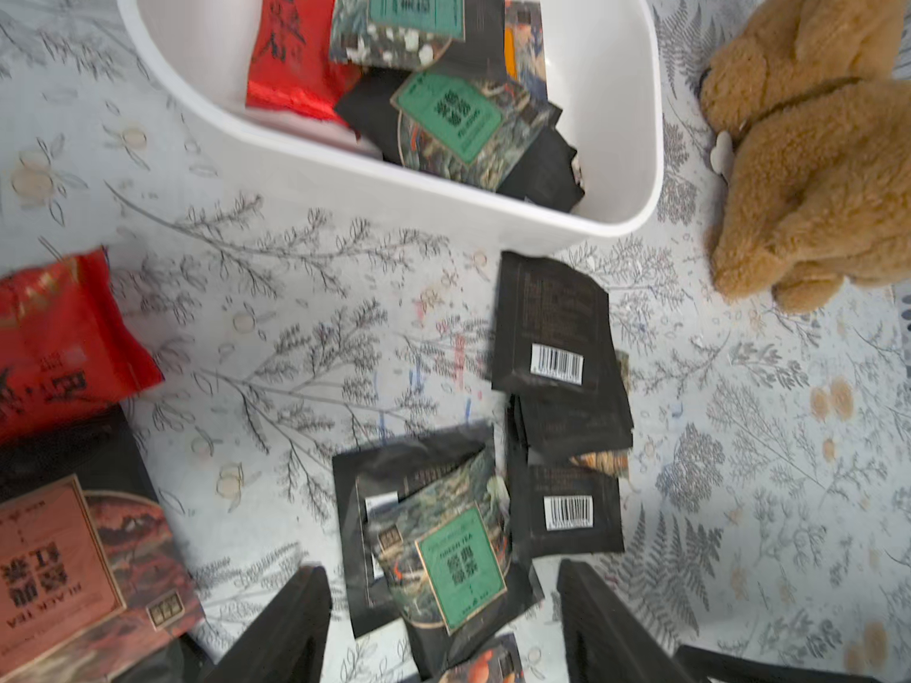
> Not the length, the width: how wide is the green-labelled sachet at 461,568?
Approximately 38mm
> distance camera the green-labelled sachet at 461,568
Approximately 207mm
